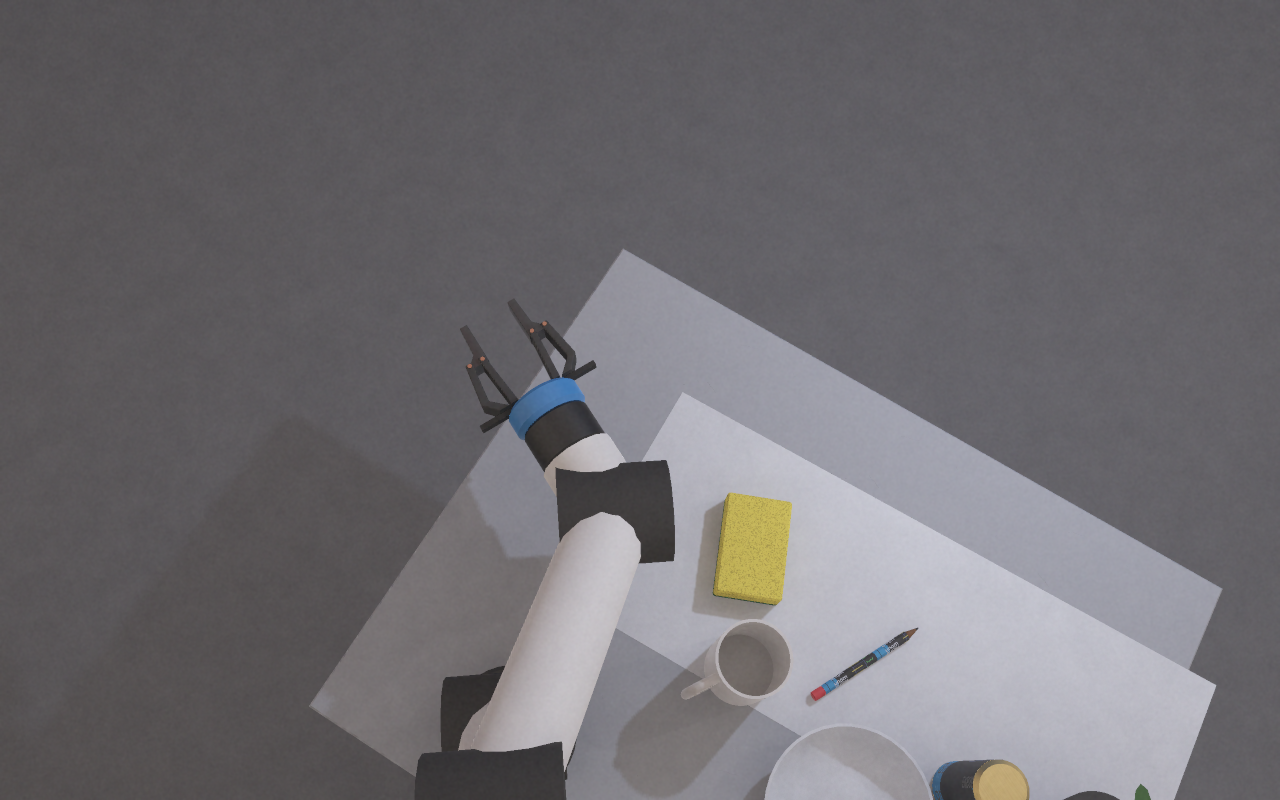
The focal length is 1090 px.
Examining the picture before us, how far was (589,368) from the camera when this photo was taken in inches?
43.98

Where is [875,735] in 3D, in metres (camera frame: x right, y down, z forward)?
(0.239, 0.340, 1.109)

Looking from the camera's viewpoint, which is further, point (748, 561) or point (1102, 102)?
point (1102, 102)

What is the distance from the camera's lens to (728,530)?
1178 mm

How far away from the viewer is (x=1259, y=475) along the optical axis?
77.48 inches

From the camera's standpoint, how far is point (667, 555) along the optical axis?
3.412ft

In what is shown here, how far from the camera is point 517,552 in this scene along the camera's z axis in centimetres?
119.1

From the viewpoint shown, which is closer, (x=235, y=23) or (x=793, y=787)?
(x=793, y=787)

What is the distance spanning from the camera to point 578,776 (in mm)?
1119

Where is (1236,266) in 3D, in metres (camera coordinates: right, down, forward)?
(1.149, -0.257, 2.105)

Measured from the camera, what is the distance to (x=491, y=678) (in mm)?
1006

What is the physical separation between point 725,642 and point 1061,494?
101.7cm

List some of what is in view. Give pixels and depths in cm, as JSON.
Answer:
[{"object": "pencil", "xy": [862, 664], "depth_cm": 116.0}, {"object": "mug", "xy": [746, 664], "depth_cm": 115.9}]

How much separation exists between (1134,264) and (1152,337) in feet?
0.496

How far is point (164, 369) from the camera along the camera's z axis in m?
1.932

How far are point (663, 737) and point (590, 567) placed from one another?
27.1 centimetres

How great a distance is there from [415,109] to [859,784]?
5.053 feet

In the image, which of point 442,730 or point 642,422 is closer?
point 442,730
